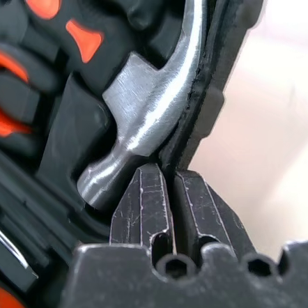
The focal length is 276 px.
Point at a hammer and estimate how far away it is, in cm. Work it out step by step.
Location: (149, 118)
Opposite edges: (80, 195), (206, 14)
Apparent span = √((206 - 80)² + (195 - 14)²) = 221 px
Actual span ≈ 7.0 cm
Distance from the camera = focal length · actual span / apparent span = 276 · 7.0 / 221 = 8.7 cm
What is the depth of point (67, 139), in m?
0.105
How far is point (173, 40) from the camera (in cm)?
8.4
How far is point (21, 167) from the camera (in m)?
0.118
